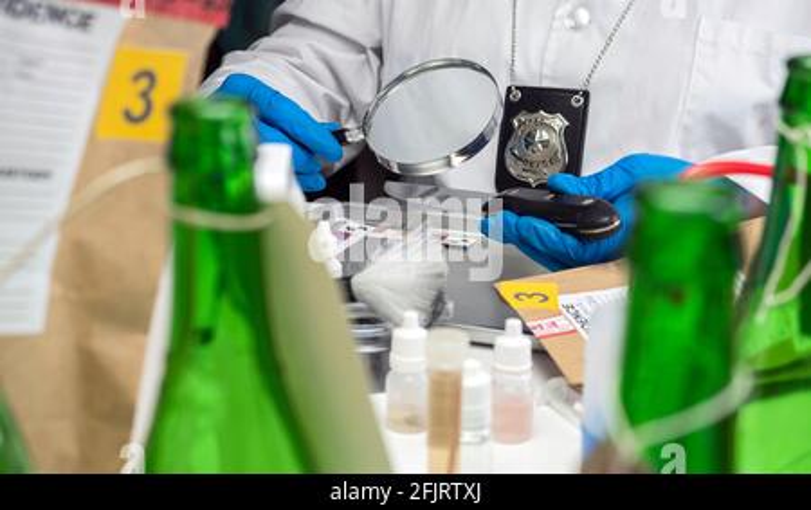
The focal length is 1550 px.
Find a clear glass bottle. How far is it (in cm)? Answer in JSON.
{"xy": [408, 379], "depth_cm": 85.0}
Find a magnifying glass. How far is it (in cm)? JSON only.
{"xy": [431, 118], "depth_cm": 114.6}
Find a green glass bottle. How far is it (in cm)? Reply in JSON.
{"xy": [218, 316], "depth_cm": 64.0}
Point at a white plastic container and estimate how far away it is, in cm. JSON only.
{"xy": [512, 386], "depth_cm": 86.0}
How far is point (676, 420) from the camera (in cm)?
62.6
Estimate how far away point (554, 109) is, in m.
1.419
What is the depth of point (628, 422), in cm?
62.8
